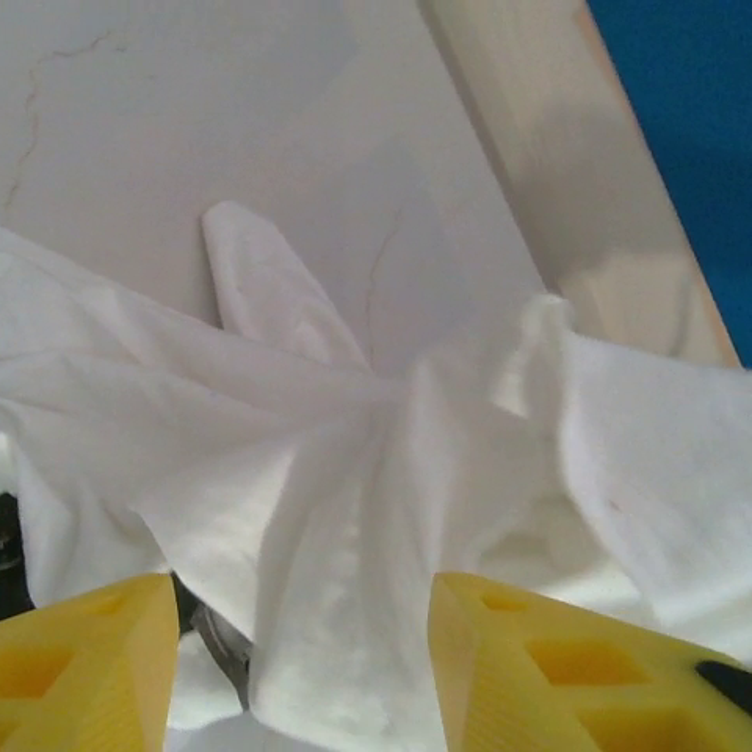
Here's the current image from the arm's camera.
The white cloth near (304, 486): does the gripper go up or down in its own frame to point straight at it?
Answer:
Down.
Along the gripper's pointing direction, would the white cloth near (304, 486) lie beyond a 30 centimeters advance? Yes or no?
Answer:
No.
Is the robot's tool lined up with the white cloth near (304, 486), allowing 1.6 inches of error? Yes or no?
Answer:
No.
